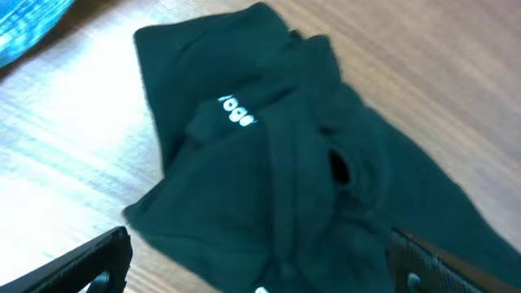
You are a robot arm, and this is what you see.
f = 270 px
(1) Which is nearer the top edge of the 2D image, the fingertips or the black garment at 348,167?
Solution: the black garment at 348,167
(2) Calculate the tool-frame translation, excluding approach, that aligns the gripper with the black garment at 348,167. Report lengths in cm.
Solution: right by 7.5; down by 4.4
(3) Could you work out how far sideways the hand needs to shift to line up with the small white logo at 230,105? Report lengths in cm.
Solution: left by 2.5
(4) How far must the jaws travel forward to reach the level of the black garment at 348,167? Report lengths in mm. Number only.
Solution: 126
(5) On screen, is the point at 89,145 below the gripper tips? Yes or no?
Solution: no
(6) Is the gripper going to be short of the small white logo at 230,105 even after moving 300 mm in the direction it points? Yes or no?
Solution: no
